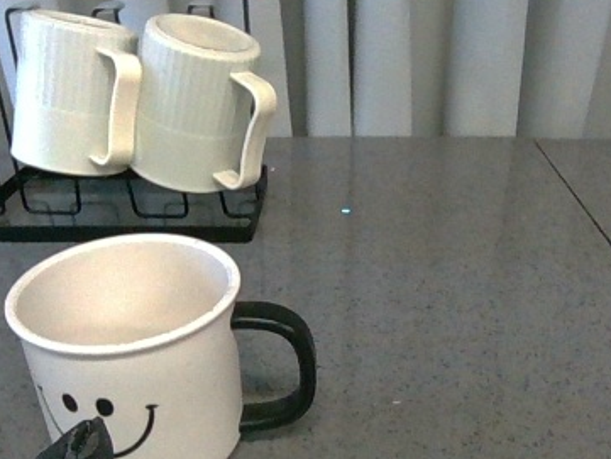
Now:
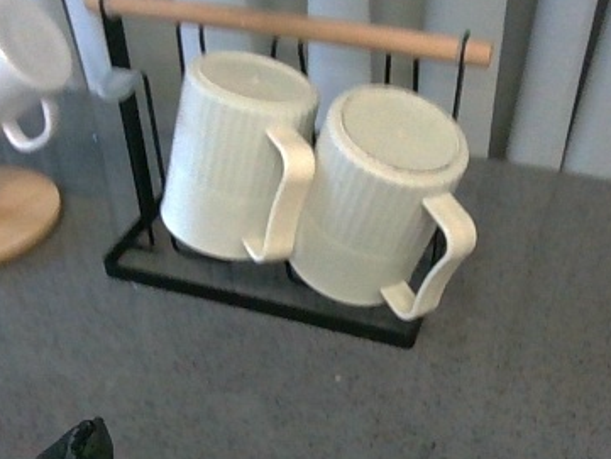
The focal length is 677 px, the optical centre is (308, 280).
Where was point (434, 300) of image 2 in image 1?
[256, 167]
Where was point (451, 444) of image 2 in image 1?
[294, 287]
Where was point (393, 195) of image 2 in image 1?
[206, 70]
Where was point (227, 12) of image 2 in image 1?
out of view
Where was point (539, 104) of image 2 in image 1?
[323, 83]
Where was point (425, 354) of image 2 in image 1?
[263, 243]
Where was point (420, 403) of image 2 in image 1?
[264, 270]
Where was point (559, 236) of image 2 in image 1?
[358, 169]
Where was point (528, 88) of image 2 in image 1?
[312, 72]
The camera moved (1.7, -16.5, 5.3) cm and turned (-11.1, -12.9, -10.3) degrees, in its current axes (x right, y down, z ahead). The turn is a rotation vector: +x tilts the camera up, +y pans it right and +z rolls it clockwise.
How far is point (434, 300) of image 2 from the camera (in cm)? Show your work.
In image 1: (256, 167)
Lens distortion: small
Without the rotation = (256, 167) rotated by (11.1, 12.9, 10.3) degrees = (445, 30)
Parallax in y = 30 - 300 = -270 px
Pixels from centre = 30 - 280 = -250 px
Depth = (focal length * move down - pixels from centre * move ahead) / parallax = (677 * (-16.5) - (-250) * 5.3) / (-270) = (-11170.5 - (-1325)) / (-270) = -9845.5 / (-270) = 36.5 cm
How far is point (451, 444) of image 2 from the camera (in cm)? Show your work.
In image 1: (294, 287)
Lens distortion: small
Without the rotation = (294, 287) rotated by (11.1, 12.9, 10.3) degrees = (460, 165)
Parallax in y = 165 - 444 = -279 px
Pixels from centre = 165 - 280 = -115 px
Depth = (focal length * move down - pixels from centre * move ahead) / parallax = (677 * (-16.5) - (-115) * 5.3) / (-279) = (-11170.5 - (-609.5)) / (-279) = -10561 / (-279) = 37.9 cm
